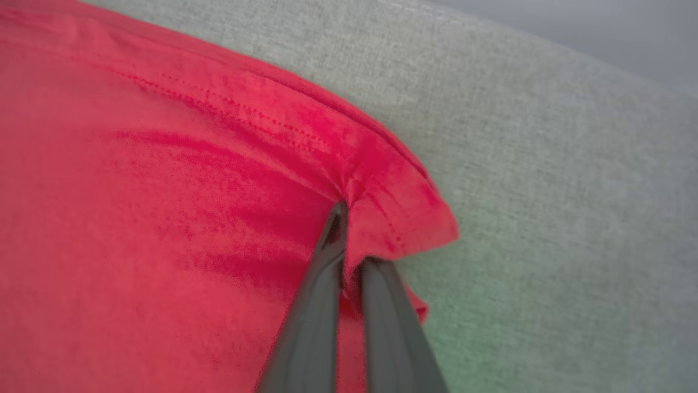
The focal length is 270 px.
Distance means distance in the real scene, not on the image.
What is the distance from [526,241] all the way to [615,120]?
56 millimetres

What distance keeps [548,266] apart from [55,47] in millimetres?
218

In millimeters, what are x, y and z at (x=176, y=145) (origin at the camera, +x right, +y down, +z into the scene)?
(-68, -19, 105)

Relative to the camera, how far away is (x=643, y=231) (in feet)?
0.293

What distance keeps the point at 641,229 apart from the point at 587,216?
0.071 ft

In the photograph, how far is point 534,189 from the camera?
92 mm

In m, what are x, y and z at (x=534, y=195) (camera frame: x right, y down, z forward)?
(0.065, 0.001, 0.092)

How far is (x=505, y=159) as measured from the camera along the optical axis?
95 mm

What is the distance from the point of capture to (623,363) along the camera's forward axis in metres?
0.088

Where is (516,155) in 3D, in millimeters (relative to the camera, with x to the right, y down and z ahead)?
(61, -14, 95)

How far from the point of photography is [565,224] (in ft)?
0.295

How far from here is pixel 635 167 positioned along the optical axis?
0.091 m

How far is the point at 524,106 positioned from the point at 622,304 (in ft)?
0.257

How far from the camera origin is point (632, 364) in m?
0.088

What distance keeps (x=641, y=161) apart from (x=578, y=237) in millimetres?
38

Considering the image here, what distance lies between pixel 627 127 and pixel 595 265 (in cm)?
5.2

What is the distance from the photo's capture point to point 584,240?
8.9 cm

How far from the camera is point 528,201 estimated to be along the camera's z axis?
0.301ft
